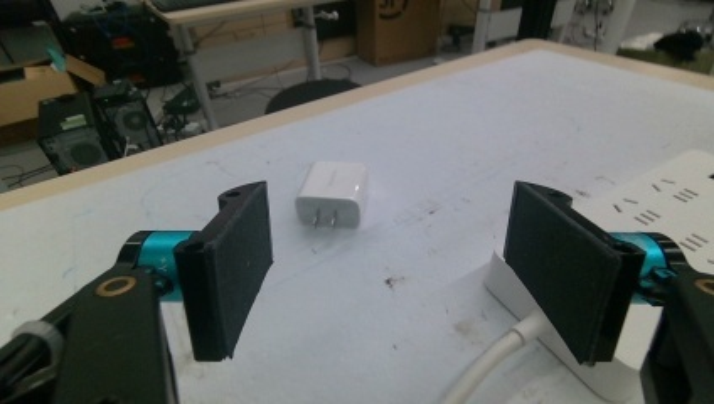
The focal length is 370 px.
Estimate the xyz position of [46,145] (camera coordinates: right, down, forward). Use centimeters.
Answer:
(-100.0, -18.2, 116.5)

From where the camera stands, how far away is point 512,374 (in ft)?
0.60

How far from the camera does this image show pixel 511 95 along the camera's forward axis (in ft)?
1.46

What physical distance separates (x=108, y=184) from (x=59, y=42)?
2453 millimetres

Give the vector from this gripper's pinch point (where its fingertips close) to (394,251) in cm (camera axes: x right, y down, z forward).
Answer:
(1.6, 2.7, 13.8)

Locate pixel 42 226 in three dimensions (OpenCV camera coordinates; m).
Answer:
(-0.252, 0.020, 0.291)

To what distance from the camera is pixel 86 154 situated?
1225 mm

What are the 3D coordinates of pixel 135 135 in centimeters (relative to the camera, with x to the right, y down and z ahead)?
(-87.1, -26.2, 142.7)

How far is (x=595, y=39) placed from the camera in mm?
2414

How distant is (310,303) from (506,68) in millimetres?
462

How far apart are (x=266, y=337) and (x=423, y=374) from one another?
0.09 m

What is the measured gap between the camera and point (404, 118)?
41.0 centimetres

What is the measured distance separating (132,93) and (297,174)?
56.24 inches

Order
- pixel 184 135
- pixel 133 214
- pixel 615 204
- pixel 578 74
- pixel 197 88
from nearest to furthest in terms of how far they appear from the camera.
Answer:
pixel 615 204 < pixel 133 214 < pixel 578 74 < pixel 197 88 < pixel 184 135

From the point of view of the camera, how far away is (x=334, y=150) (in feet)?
1.19

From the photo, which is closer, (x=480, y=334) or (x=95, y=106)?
(x=480, y=334)

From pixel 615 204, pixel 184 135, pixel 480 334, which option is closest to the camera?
pixel 480 334

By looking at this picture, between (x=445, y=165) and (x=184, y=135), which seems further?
(x=184, y=135)

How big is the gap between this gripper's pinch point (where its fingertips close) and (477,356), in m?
0.12

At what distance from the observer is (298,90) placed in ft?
3.46

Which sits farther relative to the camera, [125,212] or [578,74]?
[578,74]

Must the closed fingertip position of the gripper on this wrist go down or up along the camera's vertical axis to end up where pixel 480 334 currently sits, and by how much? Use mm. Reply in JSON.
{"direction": "down", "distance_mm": 65}

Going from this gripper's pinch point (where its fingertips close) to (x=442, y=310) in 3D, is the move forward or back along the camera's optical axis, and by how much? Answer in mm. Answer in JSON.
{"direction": "forward", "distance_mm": 100}

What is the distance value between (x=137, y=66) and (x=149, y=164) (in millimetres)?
2286

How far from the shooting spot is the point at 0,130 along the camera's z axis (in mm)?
1683

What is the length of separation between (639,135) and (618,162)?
65mm

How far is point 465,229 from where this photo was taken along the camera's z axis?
0.871 feet
